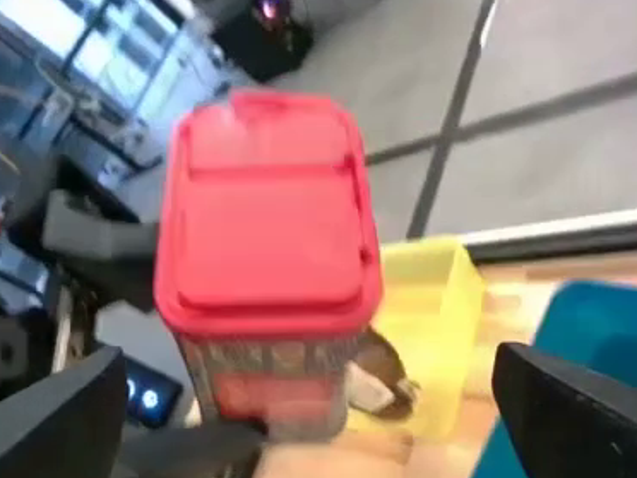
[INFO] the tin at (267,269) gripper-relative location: 0.012 metres left, 0.018 metres up and 0.013 metres forward.
